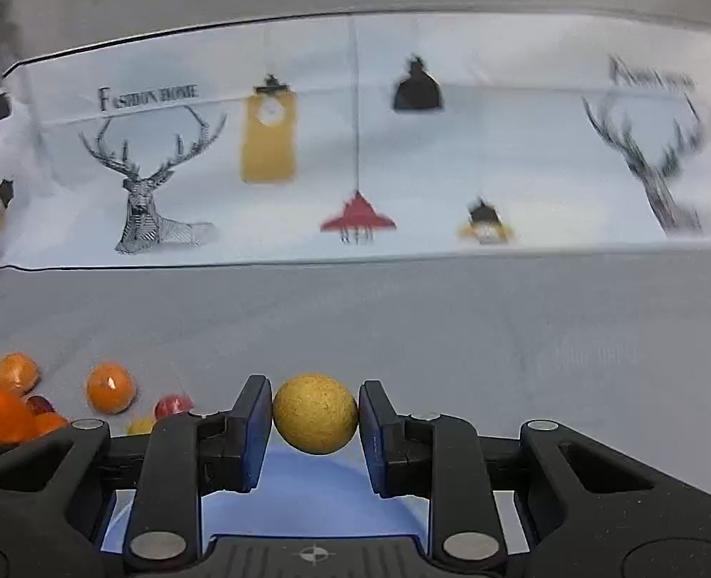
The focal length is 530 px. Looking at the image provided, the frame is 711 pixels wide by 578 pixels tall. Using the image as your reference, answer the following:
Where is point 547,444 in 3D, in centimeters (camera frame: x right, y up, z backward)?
(3.4, -2.8, -8.7)

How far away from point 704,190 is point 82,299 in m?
0.73

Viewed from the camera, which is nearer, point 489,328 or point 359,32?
point 489,328

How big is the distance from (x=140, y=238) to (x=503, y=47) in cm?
46.6

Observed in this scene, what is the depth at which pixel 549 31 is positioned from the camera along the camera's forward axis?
519mm

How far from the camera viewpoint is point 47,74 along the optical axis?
55.6 cm

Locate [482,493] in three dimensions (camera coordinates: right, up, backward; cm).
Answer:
(1.9, -3.0, -7.3)

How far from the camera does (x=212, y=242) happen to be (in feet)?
1.83

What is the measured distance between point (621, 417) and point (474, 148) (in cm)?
34.1

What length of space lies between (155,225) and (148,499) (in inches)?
22.28

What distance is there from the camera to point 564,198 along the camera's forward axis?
56.6cm

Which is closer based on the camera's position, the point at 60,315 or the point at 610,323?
the point at 610,323

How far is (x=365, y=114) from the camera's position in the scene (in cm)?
56.2

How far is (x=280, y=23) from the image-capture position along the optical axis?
54.2cm

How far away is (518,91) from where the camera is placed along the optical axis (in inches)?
21.48

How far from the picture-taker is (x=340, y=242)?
54.4 centimetres

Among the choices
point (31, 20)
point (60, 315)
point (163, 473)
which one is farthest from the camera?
point (31, 20)

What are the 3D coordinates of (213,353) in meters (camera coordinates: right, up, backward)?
(-0.117, -0.054, -0.425)

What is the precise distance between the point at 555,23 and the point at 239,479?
591 millimetres

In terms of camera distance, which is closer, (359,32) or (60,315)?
(60,315)

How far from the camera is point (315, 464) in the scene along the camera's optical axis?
310mm

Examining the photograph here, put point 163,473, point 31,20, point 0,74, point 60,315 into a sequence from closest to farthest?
point 163,473, point 60,315, point 31,20, point 0,74

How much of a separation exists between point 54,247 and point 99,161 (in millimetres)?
126
